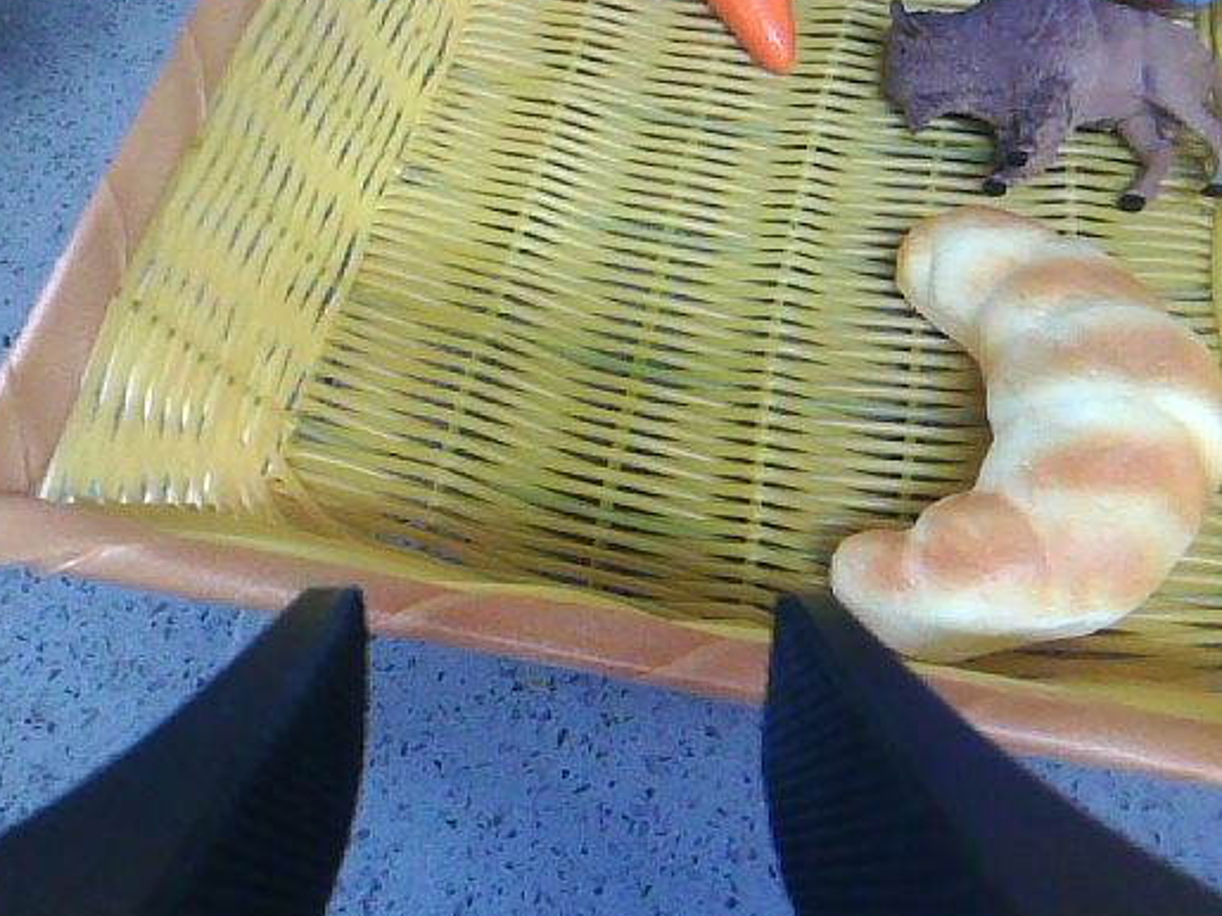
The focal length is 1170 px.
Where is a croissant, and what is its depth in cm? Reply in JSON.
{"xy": [1106, 466], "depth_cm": 23.9}
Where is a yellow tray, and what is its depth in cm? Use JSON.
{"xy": [473, 300], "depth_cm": 29.9}
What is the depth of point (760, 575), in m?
0.265
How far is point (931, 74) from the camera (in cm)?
31.9
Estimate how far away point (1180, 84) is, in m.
0.307
